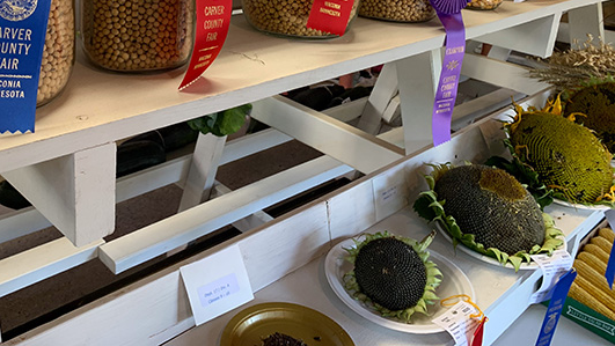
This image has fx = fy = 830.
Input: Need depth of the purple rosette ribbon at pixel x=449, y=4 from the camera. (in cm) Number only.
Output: 103.2
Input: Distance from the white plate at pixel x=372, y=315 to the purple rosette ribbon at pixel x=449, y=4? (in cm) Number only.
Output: 39.1
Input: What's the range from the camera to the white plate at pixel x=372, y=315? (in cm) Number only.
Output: 98.0
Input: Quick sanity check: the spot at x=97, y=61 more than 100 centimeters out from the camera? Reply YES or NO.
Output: NO
